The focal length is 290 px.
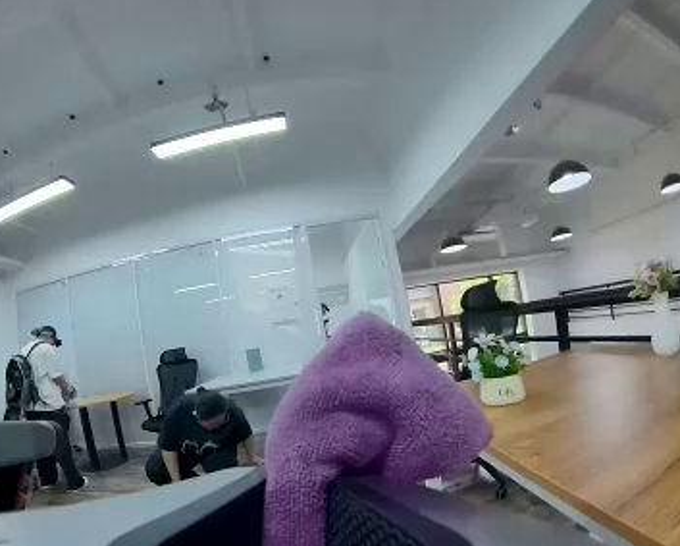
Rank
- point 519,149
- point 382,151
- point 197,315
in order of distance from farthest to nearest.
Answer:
point 519,149 > point 382,151 > point 197,315

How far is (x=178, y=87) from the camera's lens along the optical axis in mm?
2545

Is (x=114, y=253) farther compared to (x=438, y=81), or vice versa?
(x=114, y=253)

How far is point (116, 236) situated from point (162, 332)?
1544 mm

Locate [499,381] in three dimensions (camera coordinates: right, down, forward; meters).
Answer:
(0.459, 0.287, 0.746)

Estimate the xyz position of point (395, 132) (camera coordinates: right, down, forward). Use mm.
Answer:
(665, -1640, 3336)

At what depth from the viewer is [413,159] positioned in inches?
119.98

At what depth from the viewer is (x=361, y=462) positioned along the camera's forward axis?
0.274 ft

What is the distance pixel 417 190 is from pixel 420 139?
1.664ft

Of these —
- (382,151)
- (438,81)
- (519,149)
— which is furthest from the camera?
(519,149)

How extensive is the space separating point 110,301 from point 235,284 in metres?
1.750

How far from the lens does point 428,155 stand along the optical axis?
8.912 feet

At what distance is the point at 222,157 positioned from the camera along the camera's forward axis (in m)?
3.445

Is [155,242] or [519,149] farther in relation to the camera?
[519,149]

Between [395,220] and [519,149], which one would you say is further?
[519,149]

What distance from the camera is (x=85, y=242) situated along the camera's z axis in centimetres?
322.2

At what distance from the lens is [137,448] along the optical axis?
2609mm

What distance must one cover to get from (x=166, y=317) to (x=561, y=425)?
3736 mm

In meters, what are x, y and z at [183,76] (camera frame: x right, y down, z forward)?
(-1.472, -2.045, 2.471)

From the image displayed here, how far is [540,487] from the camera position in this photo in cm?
37.8

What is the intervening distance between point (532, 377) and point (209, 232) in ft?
11.764

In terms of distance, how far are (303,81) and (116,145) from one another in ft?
7.268

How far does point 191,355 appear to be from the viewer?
309.3 centimetres
